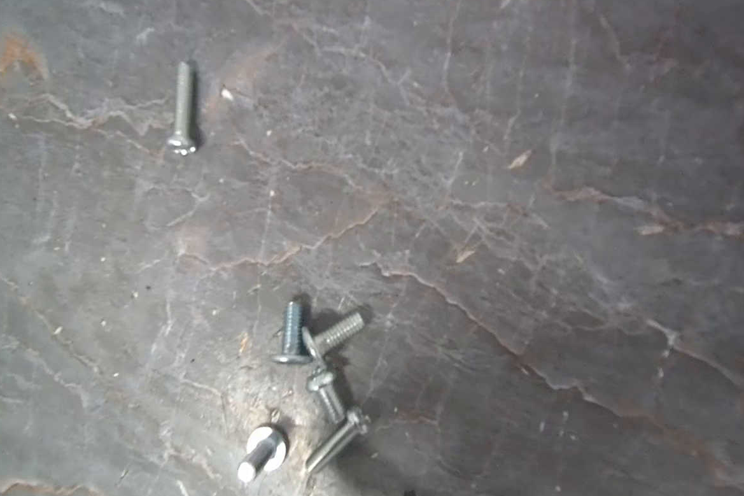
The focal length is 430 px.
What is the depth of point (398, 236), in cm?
11.2
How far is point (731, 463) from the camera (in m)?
0.10
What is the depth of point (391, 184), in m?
0.11
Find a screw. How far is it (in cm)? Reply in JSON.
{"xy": [354, 427], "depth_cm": 11.8}
